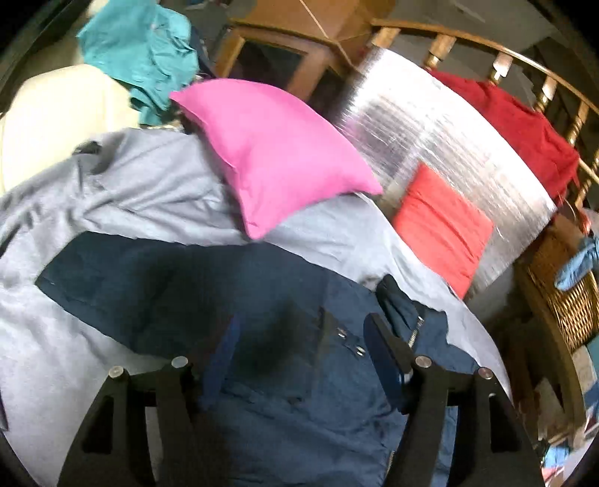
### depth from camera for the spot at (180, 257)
22.5 centimeters

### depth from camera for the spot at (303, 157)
34.8 centimeters

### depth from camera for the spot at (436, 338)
33.5 centimeters

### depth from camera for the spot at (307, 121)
39.4 centimeters

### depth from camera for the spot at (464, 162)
64.3 centimeters

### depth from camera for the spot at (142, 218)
28.7 centimeters

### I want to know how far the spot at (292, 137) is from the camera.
34.7 centimeters

